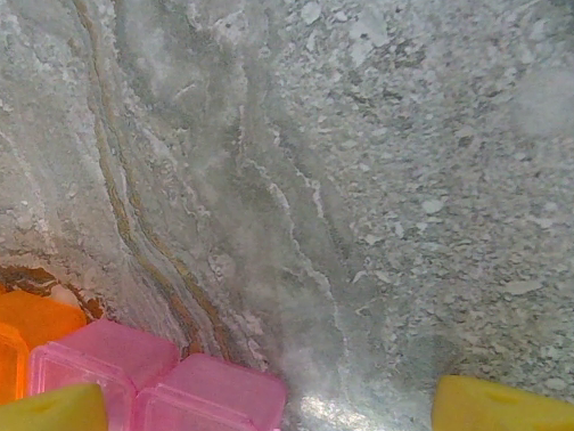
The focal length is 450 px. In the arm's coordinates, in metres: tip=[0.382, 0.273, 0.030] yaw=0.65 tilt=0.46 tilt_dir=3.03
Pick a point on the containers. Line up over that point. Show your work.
Containers: at (162, 415)
Going straight down, the gripper lands at: (269, 400)
Offset right in the picture: about -0.020 m
Offset up in the picture: about -0.001 m
Picture right, in the arm's axes = (cos(yaw), sin(yaw)) = (cos(0.65), sin(0.65)) = (0.796, 0.605)
Picture up, in the arm's axes = (-sin(yaw), cos(yaw)) = (-0.605, 0.796)
Move = offset right * picture right + offset up * picture up = -0.020 * (0.796, 0.605) + (-0.001) * (-0.605, 0.796) = (-0.015, -0.013) m
Goal = tip + move = (0.382, 0.273) + (-0.015, -0.013) = (0.367, 0.260) m
Distance to move = sqrt((-0.015)^2 + (-0.013)^2) = 0.01985 m
Lined up before moving (within 0.02 m)? 0.01985 < 0.02, so yes
